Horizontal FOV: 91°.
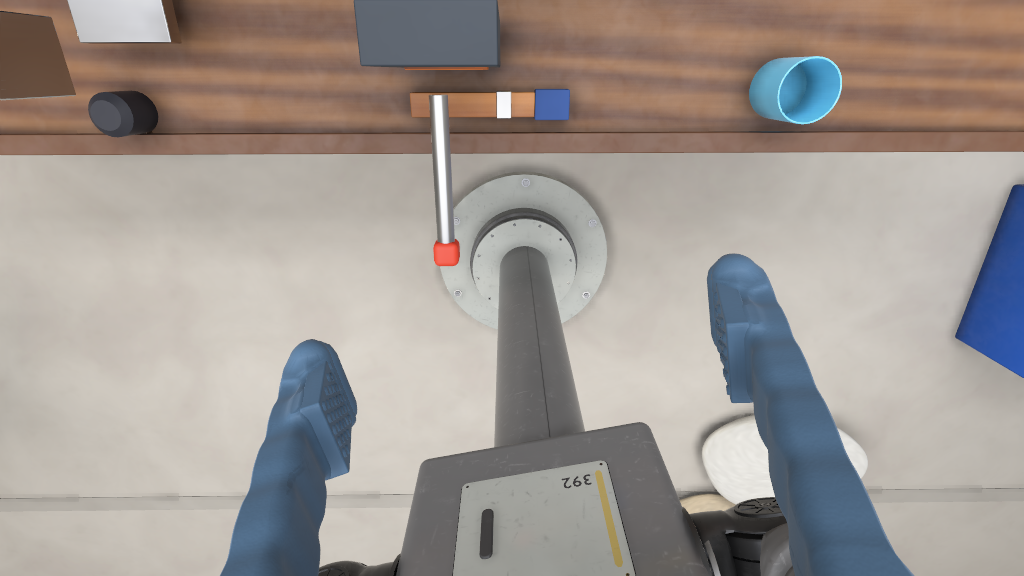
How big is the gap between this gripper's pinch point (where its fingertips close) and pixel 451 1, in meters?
0.438

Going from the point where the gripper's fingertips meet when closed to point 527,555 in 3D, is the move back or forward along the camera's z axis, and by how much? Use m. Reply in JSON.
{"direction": "forward", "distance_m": 0.344}

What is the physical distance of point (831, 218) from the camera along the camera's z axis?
1.639 metres

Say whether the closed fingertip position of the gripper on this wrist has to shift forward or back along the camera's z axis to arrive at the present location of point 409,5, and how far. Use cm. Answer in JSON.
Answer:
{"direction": "forward", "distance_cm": 31.9}

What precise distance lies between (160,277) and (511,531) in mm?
1661

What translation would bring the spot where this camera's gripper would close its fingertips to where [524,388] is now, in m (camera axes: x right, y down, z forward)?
(0.017, 0.149, 0.668)

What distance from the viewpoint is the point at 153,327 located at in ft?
5.793

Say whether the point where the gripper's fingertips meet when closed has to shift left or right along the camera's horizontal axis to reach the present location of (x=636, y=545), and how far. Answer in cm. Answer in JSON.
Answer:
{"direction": "right", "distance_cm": 12.0}

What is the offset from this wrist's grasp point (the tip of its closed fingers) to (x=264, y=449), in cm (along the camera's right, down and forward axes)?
(-6.6, 2.3, -4.8)

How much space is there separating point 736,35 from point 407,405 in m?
1.593

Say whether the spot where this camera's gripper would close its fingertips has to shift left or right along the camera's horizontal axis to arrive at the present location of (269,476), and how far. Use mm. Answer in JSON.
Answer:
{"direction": "left", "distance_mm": 60}

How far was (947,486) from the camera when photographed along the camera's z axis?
209.2 centimetres

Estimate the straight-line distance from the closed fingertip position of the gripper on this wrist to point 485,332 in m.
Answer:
1.621

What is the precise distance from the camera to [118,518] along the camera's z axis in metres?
2.110

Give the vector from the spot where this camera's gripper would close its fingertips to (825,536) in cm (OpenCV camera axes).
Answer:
(4.3, 2.0, -10.1)

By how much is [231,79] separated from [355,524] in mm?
1923

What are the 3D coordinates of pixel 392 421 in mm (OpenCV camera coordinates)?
(-454, 507, 1933)

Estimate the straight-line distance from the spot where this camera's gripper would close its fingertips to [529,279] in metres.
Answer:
1.100

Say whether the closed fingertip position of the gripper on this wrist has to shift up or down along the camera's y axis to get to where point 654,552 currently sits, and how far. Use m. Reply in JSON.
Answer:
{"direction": "down", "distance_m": 0.240}

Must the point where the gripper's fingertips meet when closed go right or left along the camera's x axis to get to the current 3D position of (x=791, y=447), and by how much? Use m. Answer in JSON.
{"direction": "right", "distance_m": 0.048}
